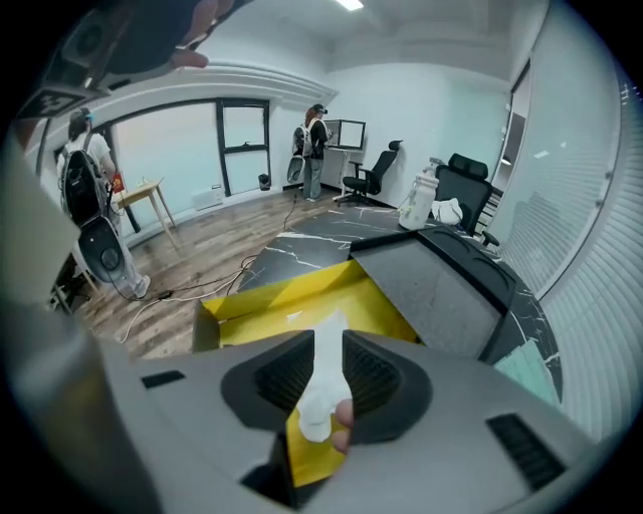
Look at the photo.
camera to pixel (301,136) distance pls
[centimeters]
185.5 centimeters
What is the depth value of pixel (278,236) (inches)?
14.0 inches
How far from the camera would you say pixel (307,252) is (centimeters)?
31.4 centimeters
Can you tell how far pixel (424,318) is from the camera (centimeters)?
13.6 centimeters
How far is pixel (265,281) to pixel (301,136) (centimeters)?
240.8 centimeters
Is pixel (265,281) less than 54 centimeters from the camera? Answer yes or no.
yes
